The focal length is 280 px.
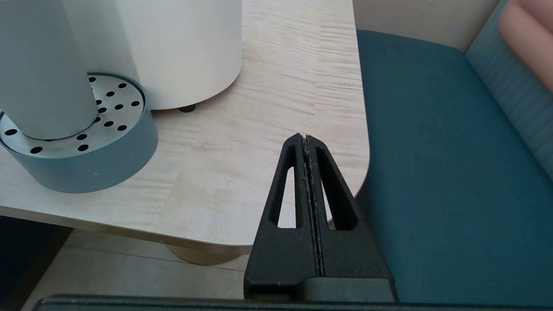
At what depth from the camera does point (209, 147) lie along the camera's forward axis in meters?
0.305

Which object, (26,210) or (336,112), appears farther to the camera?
(336,112)

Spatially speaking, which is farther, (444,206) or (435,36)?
(435,36)

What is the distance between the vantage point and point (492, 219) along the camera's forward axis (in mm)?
586

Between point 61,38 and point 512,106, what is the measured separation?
1.100 m

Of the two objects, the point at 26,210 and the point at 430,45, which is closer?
the point at 26,210

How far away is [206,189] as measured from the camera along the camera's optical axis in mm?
271

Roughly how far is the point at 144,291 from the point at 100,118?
0.886m

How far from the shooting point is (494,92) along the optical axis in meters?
0.925

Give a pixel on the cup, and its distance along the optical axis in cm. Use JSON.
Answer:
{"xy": [38, 65], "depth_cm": 19.2}

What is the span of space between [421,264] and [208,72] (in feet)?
1.635

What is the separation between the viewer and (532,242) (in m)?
0.560

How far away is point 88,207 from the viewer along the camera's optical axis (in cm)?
24.6

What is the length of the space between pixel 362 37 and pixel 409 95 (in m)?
0.372

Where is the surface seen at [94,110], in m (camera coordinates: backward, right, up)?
(-0.250, -0.165, 0.042)

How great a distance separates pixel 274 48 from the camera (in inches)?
17.95

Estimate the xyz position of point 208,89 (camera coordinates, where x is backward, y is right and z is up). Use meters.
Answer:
(-0.326, -0.081, 0.079)

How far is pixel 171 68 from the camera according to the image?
285 mm
